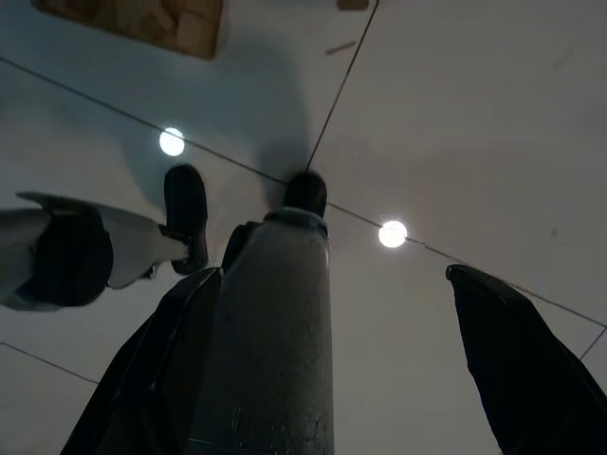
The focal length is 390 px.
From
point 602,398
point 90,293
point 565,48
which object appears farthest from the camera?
point 565,48

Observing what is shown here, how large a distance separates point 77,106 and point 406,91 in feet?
1.787

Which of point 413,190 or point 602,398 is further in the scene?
point 413,190

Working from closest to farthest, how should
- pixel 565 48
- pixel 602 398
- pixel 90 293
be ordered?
pixel 602 398, pixel 90 293, pixel 565 48

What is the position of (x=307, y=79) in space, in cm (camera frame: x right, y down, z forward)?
(0.8, -22.5, 60.0)

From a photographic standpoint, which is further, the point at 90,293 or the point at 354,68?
the point at 354,68

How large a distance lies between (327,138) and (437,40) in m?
0.217

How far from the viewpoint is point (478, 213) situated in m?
0.636

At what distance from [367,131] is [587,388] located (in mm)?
578

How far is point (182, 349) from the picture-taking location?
8.0 cm

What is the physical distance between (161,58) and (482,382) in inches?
25.99

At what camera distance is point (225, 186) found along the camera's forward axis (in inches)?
26.34

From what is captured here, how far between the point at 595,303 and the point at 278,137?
61.6 cm

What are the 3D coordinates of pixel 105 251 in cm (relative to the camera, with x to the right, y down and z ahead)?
(-18.6, 2.7, 36.2)

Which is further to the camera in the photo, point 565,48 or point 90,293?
point 565,48

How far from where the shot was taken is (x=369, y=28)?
1.852 ft

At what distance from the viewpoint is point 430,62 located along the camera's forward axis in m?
0.575

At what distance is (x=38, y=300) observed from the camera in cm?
32.8

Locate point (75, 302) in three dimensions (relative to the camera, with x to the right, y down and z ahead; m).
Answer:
(-0.201, 0.071, 0.338)

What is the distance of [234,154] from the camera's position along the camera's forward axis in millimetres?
652

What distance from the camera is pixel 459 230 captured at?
2.125ft

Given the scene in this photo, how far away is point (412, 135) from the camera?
0.609m

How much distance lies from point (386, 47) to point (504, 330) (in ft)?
1.892
